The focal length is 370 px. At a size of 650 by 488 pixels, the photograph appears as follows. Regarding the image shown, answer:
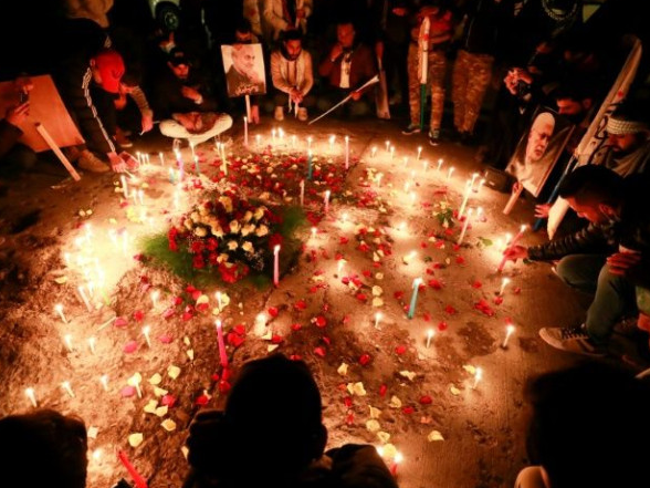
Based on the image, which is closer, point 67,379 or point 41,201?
point 67,379

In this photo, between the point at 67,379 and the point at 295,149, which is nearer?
the point at 67,379

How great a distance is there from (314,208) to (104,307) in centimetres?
293

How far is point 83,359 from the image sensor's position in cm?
330

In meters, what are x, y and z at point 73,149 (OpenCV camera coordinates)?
(-4.25, -1.59, 6.09)

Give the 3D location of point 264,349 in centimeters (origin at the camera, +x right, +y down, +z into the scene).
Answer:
(-57, 99, 349)

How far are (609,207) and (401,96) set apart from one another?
6.90 meters

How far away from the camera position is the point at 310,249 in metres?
4.66

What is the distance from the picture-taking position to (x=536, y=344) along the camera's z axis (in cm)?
378

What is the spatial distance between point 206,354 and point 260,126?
5.74 meters

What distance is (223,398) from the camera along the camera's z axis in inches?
120

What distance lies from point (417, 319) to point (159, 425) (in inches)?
102

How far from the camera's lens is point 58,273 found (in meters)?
4.13

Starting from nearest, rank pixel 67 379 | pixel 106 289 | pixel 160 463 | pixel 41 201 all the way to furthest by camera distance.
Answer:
pixel 160 463 → pixel 67 379 → pixel 106 289 → pixel 41 201

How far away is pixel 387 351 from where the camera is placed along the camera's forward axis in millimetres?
3570

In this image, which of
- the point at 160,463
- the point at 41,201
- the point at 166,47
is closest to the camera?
the point at 160,463

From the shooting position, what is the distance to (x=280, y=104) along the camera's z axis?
819 cm

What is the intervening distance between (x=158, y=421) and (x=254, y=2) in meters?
8.34

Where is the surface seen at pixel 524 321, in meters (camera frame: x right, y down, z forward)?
(2.16, 0.84, 4.02)

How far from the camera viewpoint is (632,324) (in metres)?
3.64

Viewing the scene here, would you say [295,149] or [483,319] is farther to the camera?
[295,149]

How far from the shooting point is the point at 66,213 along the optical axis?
16.8ft

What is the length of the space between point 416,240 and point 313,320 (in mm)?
2017
